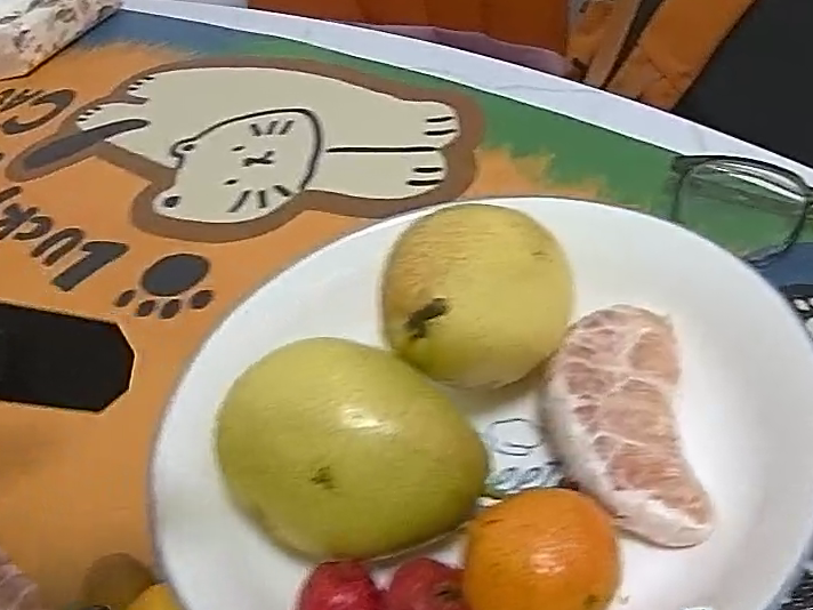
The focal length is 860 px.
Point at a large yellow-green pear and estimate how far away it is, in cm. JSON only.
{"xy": [351, 443], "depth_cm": 22.1}
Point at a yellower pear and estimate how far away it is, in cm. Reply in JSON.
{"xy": [477, 294], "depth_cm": 24.3}
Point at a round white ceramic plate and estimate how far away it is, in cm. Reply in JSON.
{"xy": [755, 385], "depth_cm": 24.6}
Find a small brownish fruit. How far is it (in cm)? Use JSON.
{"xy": [121, 577], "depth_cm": 25.4}
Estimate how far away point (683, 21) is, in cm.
57.7
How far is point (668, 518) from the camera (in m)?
0.229
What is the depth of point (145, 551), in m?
0.287
